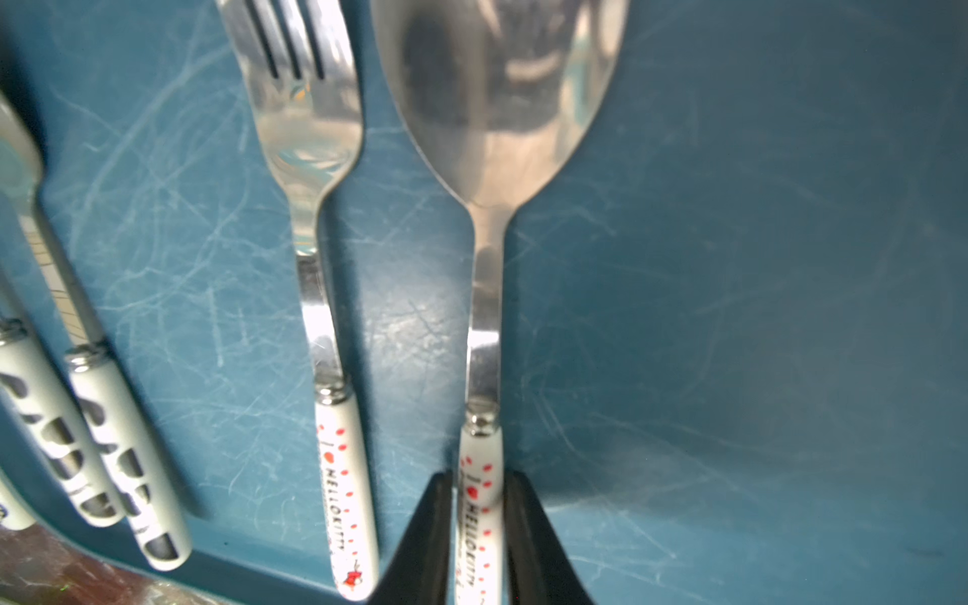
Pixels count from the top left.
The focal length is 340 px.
**Question:** does the matching fork @ (290, 39) fall within 10 in of gripper tips
True or false?
**Answer:** true

**Question:** Measure the sideways offset of the tray @ (737, 293) from the jaws. Give it in inches. Answer in a sentence.
**Answer:** Centering the tool tip on the tray @ (737, 293) calls for a sideways translation of 1.9 in to the right.

**Question:** How far off is the spoon @ (499, 70) from the fingertips in each gripper direction, in inches? Answer in a sentence.
**Answer:** In the tool frame, the spoon @ (499, 70) is offset from the fingertips by 0.1 in to the right, 3.7 in up and 0.2 in forward.

